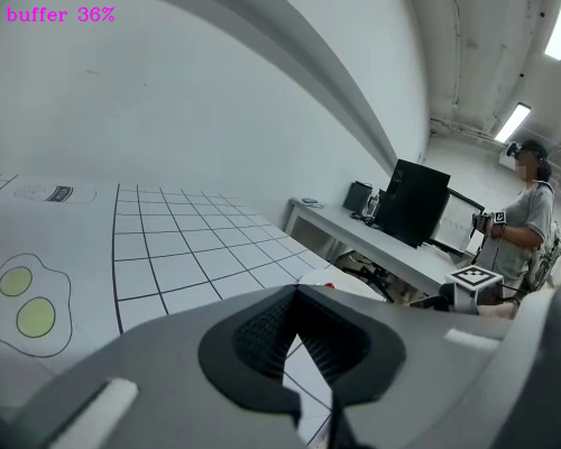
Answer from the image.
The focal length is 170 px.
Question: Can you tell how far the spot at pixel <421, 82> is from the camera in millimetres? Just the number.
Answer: 1328

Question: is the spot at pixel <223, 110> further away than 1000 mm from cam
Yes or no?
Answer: No

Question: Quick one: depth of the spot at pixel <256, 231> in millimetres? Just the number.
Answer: 422

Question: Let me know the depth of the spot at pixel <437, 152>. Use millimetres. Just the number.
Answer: 2894

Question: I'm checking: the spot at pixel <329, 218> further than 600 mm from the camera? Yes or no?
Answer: Yes

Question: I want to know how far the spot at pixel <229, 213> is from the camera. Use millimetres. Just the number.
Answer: 465

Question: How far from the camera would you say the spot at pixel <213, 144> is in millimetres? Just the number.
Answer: 566

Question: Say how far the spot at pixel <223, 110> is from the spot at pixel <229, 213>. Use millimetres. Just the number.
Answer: 387

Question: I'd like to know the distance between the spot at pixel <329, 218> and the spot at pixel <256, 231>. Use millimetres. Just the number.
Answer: 553

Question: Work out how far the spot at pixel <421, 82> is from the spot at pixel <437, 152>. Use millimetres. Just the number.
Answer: 2522

